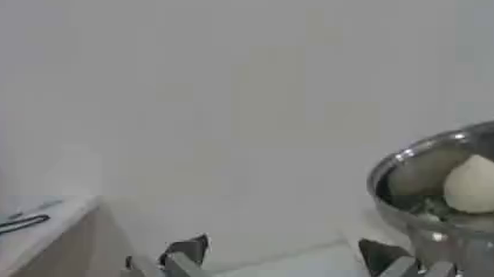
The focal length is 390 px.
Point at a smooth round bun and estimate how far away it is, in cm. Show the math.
Pixel: (480, 184)
Opposite edges: (479, 154), (479, 213)
Apparent span = 213 − 154 = 59 px
Actual span ≈ 6.5 cm
Depth = focal length × actual span ÷ apparent span = 390 × 6.5 ÷ 59 = 43.0 cm
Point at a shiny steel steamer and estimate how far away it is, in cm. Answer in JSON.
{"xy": [478, 267], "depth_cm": 25.0}
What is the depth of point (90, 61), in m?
0.708
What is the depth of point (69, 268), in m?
0.808
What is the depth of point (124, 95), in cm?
71.8
